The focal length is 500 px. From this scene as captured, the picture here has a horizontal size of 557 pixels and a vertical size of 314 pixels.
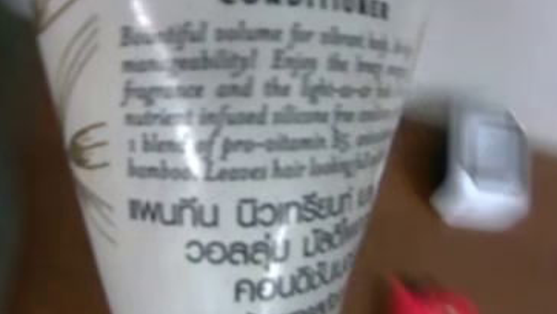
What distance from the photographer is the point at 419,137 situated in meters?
0.684

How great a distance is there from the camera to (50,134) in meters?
0.542

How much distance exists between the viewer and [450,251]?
62.4 cm

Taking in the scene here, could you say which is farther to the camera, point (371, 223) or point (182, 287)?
point (371, 223)

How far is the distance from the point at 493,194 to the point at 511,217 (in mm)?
92

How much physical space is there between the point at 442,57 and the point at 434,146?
0.445 feet

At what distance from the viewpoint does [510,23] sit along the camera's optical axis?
1.770ft

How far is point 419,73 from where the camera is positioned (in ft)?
2.062

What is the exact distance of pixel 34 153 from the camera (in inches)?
20.78

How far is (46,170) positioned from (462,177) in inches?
18.39

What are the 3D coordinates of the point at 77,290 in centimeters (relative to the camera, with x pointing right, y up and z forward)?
(-19.9, -13.2, 48.5)

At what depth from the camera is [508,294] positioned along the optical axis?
621mm

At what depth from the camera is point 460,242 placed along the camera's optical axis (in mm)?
634

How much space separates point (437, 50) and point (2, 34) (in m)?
0.466

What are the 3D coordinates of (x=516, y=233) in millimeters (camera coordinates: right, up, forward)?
(298, -95, 663)

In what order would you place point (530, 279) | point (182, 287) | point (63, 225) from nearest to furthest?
point (182, 287) < point (63, 225) < point (530, 279)

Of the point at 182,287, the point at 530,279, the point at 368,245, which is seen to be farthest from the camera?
the point at 530,279

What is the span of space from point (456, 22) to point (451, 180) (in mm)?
184

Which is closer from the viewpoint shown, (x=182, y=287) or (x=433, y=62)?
(x=182, y=287)

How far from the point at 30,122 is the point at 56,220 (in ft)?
0.400

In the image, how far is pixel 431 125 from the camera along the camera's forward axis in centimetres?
69.9

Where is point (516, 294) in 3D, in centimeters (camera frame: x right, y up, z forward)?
(27.9, -16.2, 62.5)
